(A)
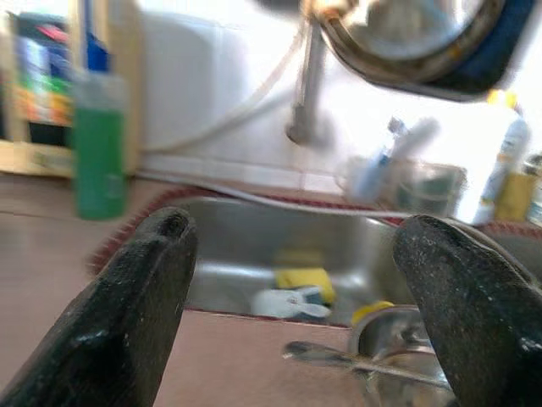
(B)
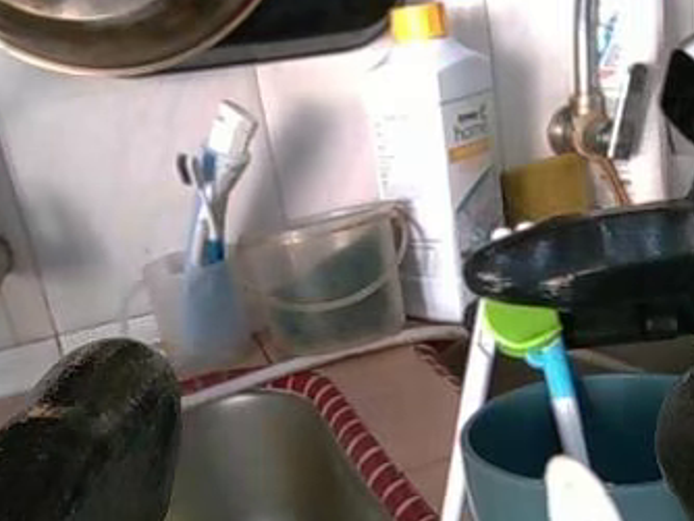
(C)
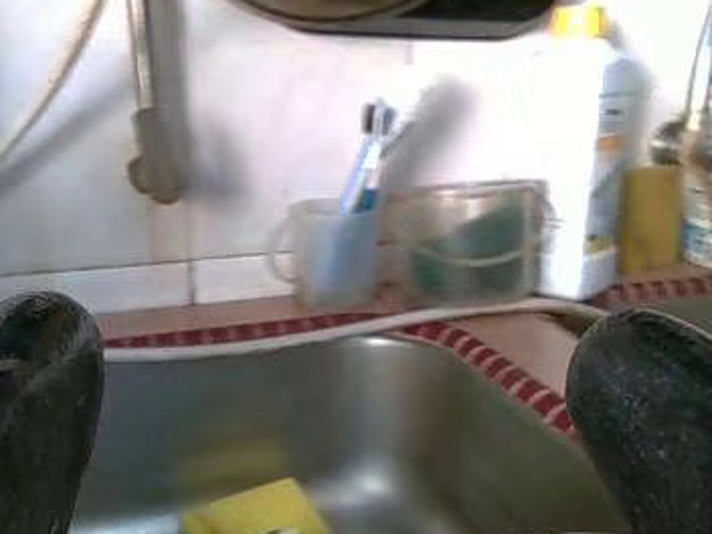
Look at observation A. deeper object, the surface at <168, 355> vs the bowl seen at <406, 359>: The bowl seen at <406, 359>.
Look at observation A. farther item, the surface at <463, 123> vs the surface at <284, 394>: The surface at <463, 123>.
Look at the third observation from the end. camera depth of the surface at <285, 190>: 66 centimetres.
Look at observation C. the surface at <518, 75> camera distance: 68 centimetres.
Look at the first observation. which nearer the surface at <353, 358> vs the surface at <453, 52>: The surface at <353, 358>.
